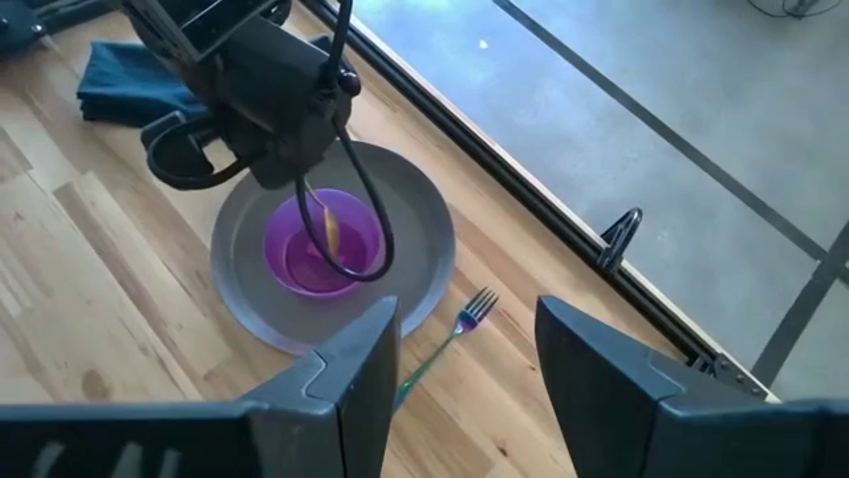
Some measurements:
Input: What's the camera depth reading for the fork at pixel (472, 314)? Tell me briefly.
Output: 48.3 centimetres from the camera.
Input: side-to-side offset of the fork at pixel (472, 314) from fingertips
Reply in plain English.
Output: 3.6 centimetres right to line up with the fork at pixel (472, 314).
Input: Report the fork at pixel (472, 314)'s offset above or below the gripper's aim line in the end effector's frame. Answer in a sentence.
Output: The up/down move of the end effector in its own frame that lines it up with the fork at pixel (472, 314) is 18.9 centimetres down.
